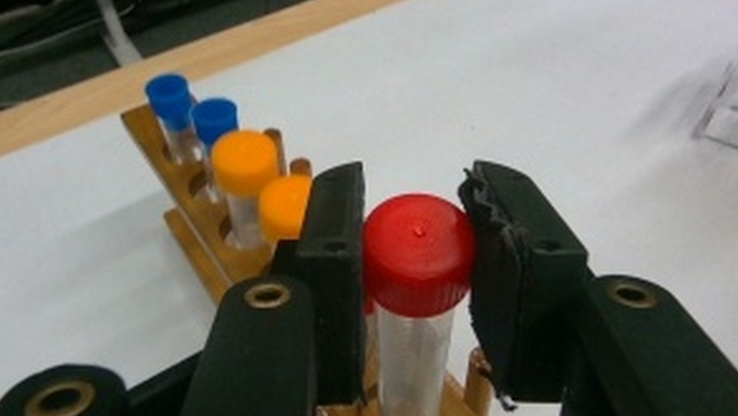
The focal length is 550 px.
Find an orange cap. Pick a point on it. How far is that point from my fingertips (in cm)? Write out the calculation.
Where the fingertips would meet: pixel (411, 228), depth ≈ 11.4 cm
Orange cap: pixel (245, 150), depth ≈ 17.6 cm
Ahead = object depth - fingertip depth = 17.6 - 11.4 = 6.2 cm
Right of the fingertips ≈ -4.8 cm
Down from the fingertips ≈ -2.1 cm
Straight-line distance = √(ahead² + right² + down²) = √(6.2² + (-4.8)² + (-2.1)²) = 8.1 cm
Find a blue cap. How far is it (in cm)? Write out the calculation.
Pixel: (167, 86)
Edges: (164, 74), (178, 130)
Size in the image = √((178 - 164)² + (130 - 74)²) = 58 px
True size ≈ 2.3 cm
Distance from the camera = focal length × true size / size in the image = 550 × 2.3 / 58 = 21.8 cm
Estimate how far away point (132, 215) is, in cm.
33.4
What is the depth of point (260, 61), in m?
0.455
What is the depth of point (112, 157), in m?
0.375
